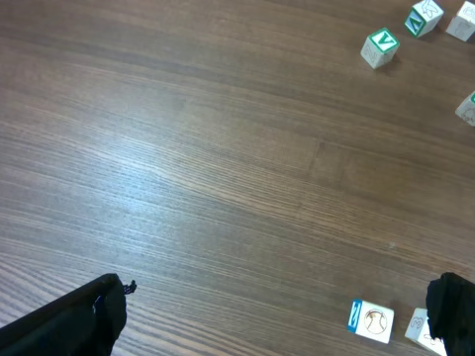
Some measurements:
I can touch the small wooden cube at column 381, row 45 with my fingertips by moving 12 centimetres right, 5 centimetres up and 34 centimetres forward.
